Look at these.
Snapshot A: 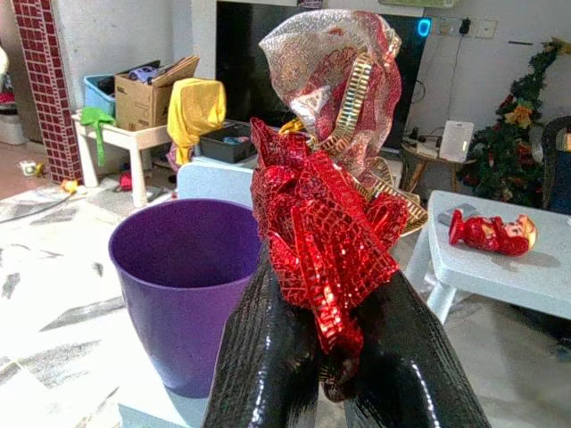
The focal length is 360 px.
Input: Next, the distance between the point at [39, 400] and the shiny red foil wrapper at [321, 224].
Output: Around 1170mm.
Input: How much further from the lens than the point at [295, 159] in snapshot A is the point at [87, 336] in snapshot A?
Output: Depth difference is 1026mm.
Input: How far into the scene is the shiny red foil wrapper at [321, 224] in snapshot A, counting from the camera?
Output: It's roughly 64mm from the lens.
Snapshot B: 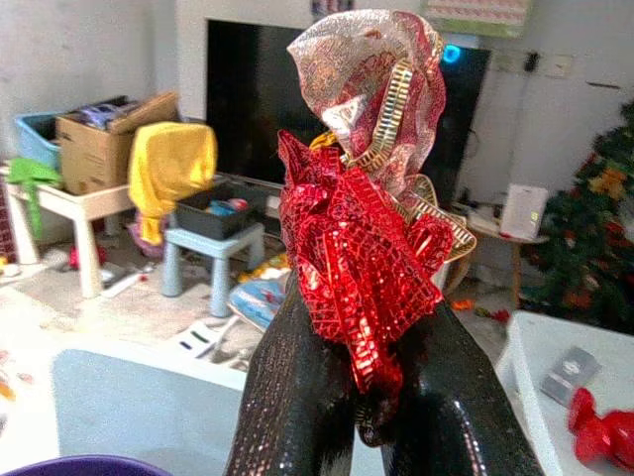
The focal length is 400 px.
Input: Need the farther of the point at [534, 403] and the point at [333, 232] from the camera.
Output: My answer is the point at [534, 403].
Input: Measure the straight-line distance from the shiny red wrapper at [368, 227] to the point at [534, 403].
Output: Best guess: 739mm.
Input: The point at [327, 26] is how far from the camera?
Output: About 102mm.
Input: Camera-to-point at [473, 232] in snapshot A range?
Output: Close to 854mm.
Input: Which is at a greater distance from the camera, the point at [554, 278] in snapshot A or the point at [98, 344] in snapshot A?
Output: The point at [98, 344] in snapshot A is further.
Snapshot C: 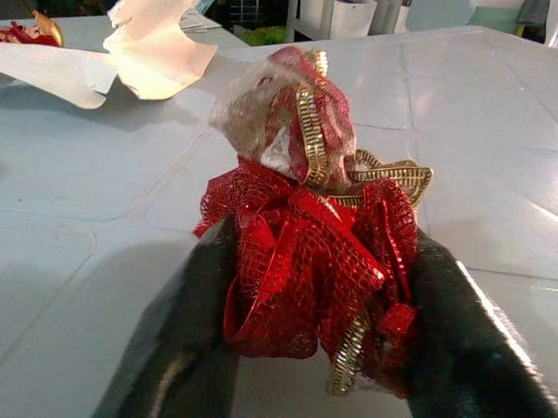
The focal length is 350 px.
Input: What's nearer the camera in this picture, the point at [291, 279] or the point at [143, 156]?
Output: The point at [291, 279] is in front.
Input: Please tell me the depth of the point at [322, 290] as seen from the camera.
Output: Looks like 67mm.
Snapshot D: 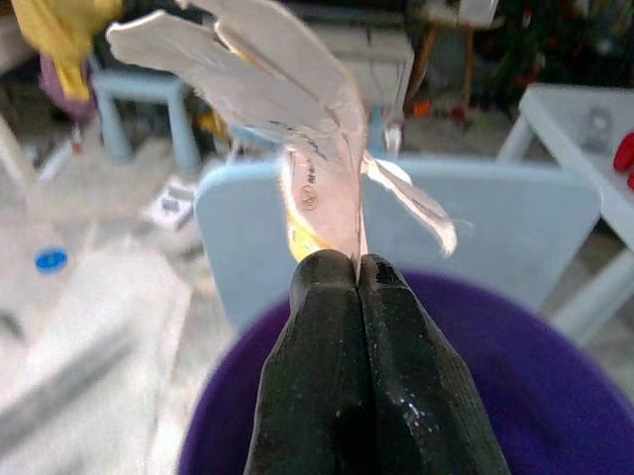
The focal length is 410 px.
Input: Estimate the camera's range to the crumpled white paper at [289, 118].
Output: The crumpled white paper at [289, 118] sits about 114mm away.
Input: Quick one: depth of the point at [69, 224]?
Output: It's about 1125mm away.
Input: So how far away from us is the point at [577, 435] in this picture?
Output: Close to 284mm.
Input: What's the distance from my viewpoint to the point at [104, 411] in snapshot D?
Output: About 786mm.
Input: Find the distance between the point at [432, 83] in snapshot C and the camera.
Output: Around 305mm.
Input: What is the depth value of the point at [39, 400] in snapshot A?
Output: Close to 924mm.
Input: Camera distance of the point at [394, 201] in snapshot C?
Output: It's roughly 74mm from the lens.
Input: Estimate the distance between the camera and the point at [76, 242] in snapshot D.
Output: Roughly 1082mm from the viewpoint.
